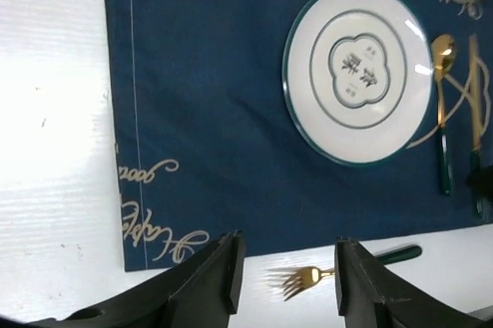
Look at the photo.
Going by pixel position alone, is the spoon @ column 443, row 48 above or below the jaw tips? above
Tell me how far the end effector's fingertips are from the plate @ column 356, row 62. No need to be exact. 302 millimeters
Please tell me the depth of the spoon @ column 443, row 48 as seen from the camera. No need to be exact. 440 millimeters
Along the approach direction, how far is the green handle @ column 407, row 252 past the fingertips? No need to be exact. 170 millimeters
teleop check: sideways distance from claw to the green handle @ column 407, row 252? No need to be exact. right 131 millimeters
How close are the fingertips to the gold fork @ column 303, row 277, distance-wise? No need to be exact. 281 millimeters
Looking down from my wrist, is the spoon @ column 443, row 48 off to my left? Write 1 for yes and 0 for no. 0
